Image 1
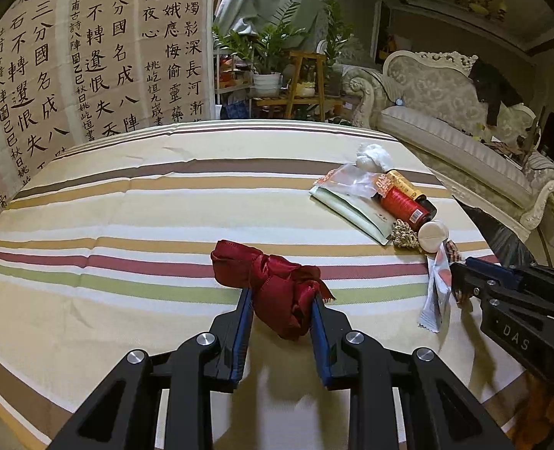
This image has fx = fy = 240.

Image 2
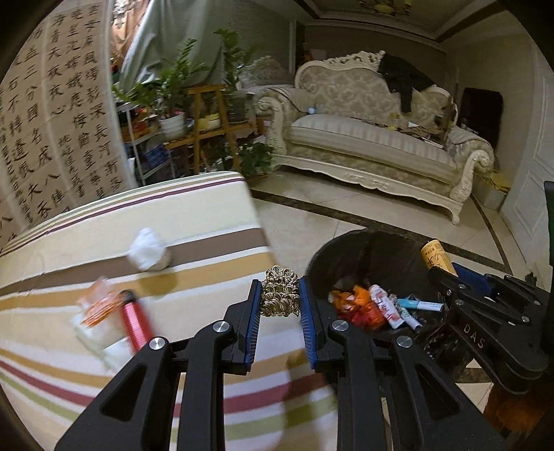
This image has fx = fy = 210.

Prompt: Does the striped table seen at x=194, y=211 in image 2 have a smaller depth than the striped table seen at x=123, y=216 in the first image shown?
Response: no

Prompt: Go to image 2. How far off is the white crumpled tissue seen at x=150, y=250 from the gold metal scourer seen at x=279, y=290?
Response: ~13.1 cm

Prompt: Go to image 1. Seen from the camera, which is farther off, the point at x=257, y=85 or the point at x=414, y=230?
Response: the point at x=257, y=85

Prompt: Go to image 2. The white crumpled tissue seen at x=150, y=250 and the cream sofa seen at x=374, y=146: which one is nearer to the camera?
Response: the white crumpled tissue

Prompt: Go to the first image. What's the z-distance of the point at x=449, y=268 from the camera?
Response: ~14.0 cm

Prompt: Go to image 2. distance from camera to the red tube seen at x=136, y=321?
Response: ~12.4 cm

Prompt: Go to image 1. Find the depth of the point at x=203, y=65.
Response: ~83.8 cm

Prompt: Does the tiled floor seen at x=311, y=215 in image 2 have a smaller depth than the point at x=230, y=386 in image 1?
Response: no

